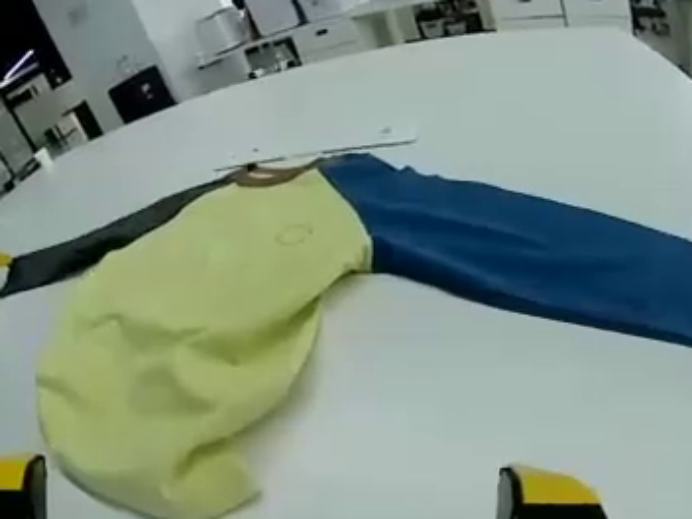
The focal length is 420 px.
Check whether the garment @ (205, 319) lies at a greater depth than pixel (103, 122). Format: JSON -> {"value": false}
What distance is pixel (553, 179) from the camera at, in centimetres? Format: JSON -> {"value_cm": 33.6}
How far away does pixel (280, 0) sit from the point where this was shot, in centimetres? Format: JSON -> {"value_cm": 213.2}
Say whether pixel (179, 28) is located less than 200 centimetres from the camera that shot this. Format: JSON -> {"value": false}
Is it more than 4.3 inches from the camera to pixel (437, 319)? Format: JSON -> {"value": true}
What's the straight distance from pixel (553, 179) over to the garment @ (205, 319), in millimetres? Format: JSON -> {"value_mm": 315}
